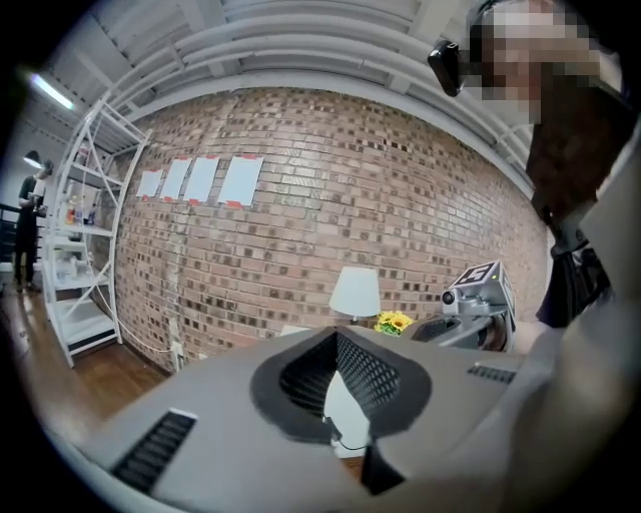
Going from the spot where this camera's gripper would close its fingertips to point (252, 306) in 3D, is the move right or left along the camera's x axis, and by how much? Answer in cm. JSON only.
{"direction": "left", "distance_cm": 41.7}

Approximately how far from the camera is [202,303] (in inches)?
26.30

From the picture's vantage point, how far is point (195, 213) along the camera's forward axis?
0.683 metres

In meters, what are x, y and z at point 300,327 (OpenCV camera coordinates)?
(-0.159, 0.392, 0.725)

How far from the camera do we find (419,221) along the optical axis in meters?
0.828

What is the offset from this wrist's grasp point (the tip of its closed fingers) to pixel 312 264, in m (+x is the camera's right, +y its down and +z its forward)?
(-0.102, 0.009, 0.642)

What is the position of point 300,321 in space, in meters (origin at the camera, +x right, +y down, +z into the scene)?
(-0.159, 0.361, 0.732)

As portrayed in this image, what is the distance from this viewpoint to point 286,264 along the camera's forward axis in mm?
737

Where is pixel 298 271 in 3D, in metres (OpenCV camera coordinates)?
(-0.164, 0.097, 0.742)

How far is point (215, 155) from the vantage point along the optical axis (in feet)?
2.311

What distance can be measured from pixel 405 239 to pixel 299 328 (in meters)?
0.748

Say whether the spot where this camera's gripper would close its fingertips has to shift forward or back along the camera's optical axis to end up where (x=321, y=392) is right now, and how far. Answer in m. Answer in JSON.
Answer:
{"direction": "back", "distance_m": 0.035}

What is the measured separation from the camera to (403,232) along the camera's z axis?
812mm

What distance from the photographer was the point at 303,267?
29.37 inches

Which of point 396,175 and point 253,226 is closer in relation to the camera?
point 253,226

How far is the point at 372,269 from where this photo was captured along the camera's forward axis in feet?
2.573

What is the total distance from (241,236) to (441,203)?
1229 mm

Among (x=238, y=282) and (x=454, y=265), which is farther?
(x=454, y=265)

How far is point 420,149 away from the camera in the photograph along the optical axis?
0.855 meters

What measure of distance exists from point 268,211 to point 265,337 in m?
0.666

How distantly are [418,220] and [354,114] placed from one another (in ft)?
2.731

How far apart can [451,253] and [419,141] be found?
829 millimetres

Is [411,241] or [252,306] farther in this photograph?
[411,241]

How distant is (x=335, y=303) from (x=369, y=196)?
588mm

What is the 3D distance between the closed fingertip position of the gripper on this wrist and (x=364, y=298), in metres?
0.444
